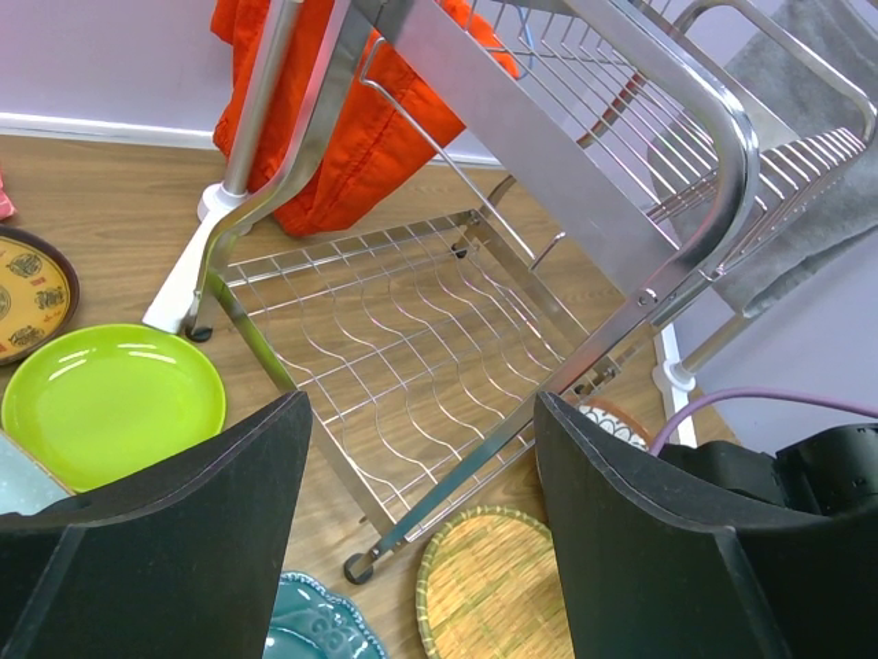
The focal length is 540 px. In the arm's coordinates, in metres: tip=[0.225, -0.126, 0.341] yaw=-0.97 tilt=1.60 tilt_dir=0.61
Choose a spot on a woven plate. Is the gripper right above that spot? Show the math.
Woven plate: at (489, 600)
Where the gripper would land: (224, 646)
Gap right in the image ≈ 0.210 m
Gap up in the image ≈ 0.054 m
Image right, in the arm's axes = (cos(yaw), sin(yaw)) = (cos(-0.97), sin(-0.97)) = (0.565, -0.825)
Image up, in the arm's axes = (-sin(yaw), cos(yaw)) = (0.825, 0.565)
Move = gap right × image right + gap up × image up = 0.210 × (0.565, -0.825) + 0.054 × (0.825, 0.565) = (0.163, -0.143) m
Goal = tip + move = (0.225, -0.126) + (0.163, -0.143) = (0.388, -0.269) m
Distance to move = √(0.163² + (-0.143)²) = 0.217 m
Lined up (within 0.02 m)? 0.217 ≥ 0.02, so no
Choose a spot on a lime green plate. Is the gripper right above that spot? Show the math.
Lime green plate: at (111, 398)
Where the gripper would land: (224, 646)
Gap right in the image ≈ -0.133 m
Gap up in the image ≈ 0.165 m
Image right, in the arm's axes = (cos(yaw), sin(yaw)) = (cos(-0.97), sin(-0.97)) = (0.565, -0.825)
Image up, in the arm's axes = (-sin(yaw), cos(yaw)) = (0.825, 0.565)
Move = gap right × image right + gap up × image up = -0.133 × (0.565, -0.825) + 0.165 × (0.825, 0.565) = (0.061, 0.203) m
Goal = tip + move = (0.225, -0.126) + (0.061, 0.203) = (0.286, 0.077) m
Distance to move = √(0.061² + 0.203²) = 0.212 m
Lined up (within 0.02 m)? 0.212 ≥ 0.02, so no
